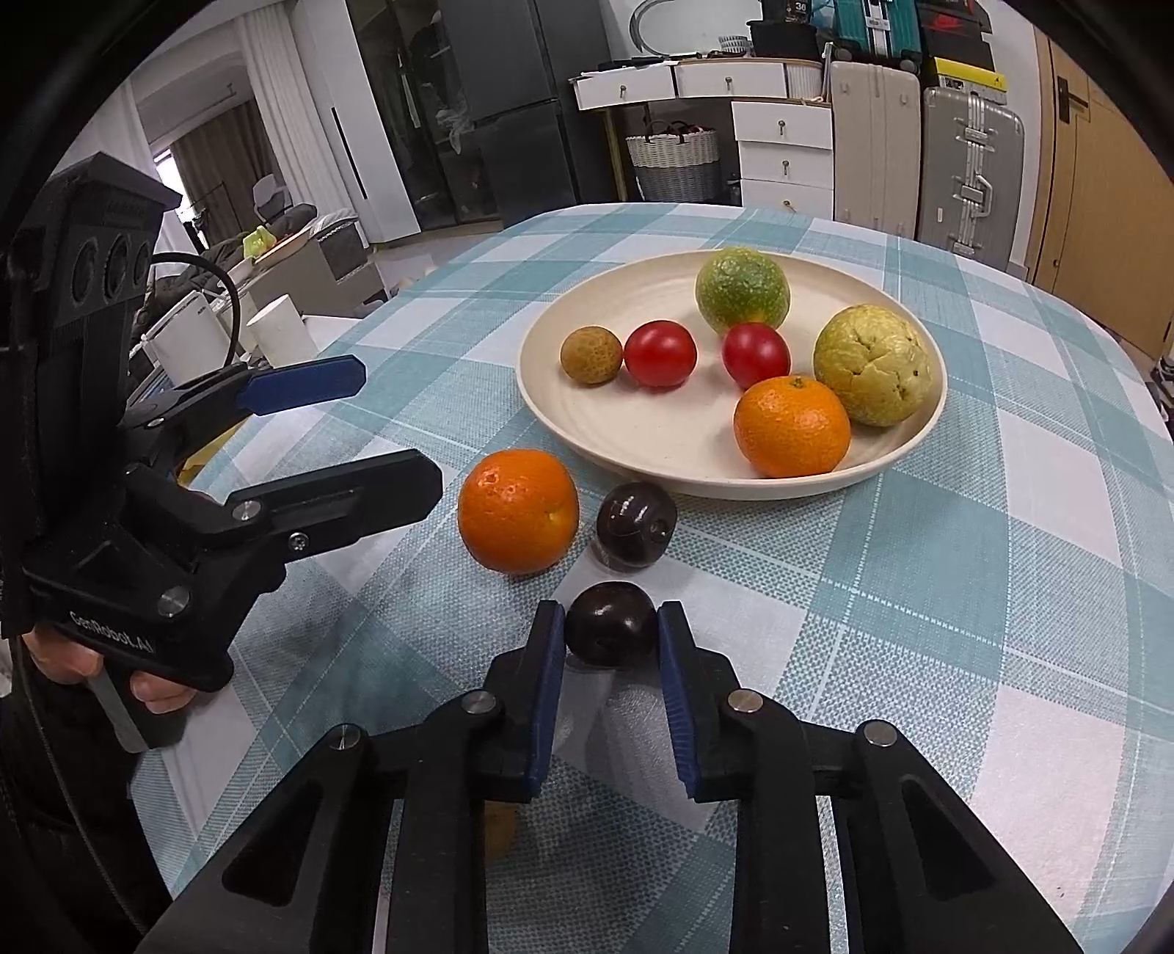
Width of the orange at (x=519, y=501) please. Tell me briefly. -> About 38 millimetres, judging by the image.
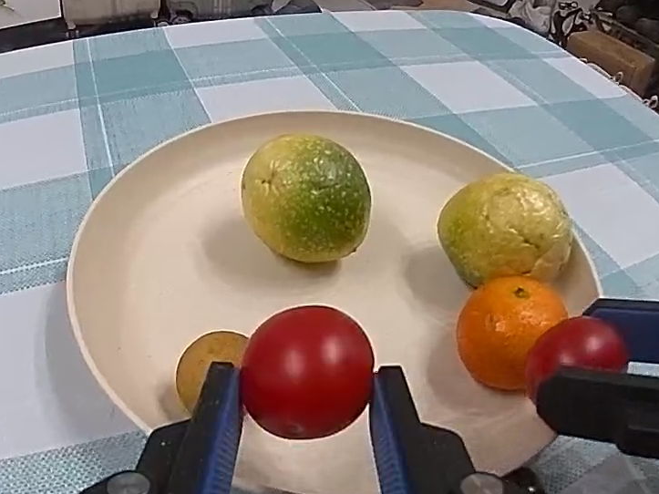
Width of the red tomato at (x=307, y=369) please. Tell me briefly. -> About 28 millimetres, judging by the image.
